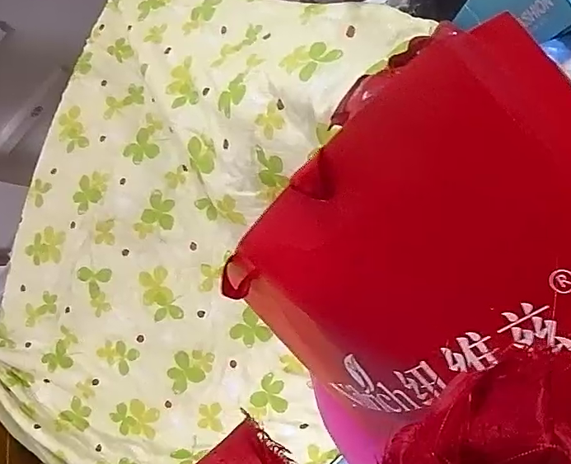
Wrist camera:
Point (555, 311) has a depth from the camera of 0.23 m.
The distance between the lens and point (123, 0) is 1.32 m.
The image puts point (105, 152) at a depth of 1.30 m.
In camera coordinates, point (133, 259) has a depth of 1.24 m.
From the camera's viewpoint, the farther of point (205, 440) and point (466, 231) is point (205, 440).
